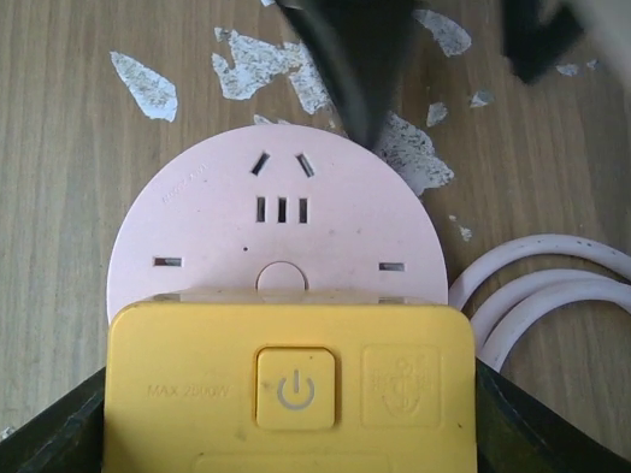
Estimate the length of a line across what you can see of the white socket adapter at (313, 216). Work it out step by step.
Real size: about 9.1 cm
Opposite edges: (122, 226), (424, 211)
Apparent size = sqrt((424 - 122)^2 + (226 - 211)^2) = 302 px
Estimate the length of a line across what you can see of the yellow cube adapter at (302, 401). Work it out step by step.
Real size: about 5.8 cm
Opposite edges: (105, 401), (473, 401)
Apparent size = 473 - 105 = 368 px
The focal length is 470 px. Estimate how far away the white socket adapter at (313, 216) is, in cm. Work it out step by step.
Distance from the camera = focal length * real size / apparent size = 470 * 9.1 / 302 = 14.2 cm
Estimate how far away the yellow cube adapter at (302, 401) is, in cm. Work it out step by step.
Distance from the camera = focal length * real size / apparent size = 470 * 5.8 / 368 = 7.4 cm
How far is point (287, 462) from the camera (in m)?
0.073
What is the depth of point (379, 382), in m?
0.075
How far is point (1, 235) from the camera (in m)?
0.171
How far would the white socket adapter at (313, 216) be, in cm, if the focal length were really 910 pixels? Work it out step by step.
Distance from the camera = focal length * real size / apparent size = 910 * 9.1 / 302 = 27.4 cm
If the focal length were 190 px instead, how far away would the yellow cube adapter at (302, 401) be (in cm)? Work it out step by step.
Distance from the camera = focal length * real size / apparent size = 190 * 5.8 / 368 = 3.0 cm
